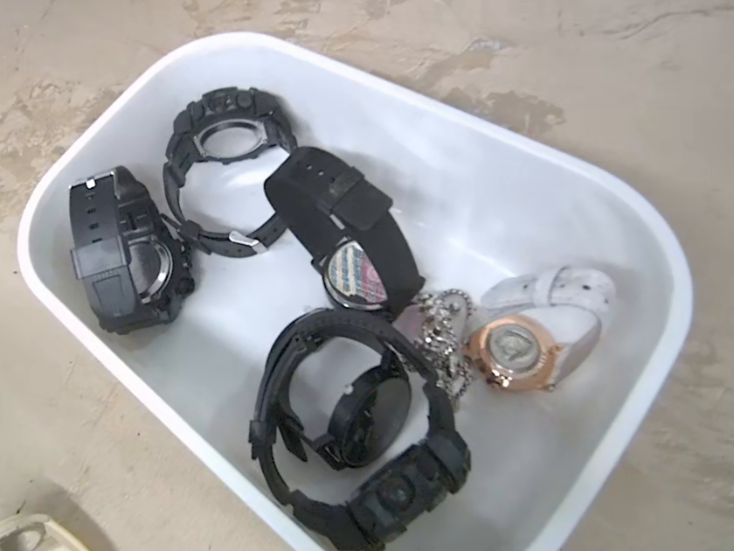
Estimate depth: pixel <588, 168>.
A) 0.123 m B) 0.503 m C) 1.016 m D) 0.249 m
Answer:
D
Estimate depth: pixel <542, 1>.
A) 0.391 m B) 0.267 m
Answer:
A
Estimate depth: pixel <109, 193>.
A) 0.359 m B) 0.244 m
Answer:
B
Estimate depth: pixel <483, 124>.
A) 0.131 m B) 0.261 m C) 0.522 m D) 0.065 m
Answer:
B
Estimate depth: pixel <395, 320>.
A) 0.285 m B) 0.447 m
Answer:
A
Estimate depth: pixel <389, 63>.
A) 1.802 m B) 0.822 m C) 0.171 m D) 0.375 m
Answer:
D
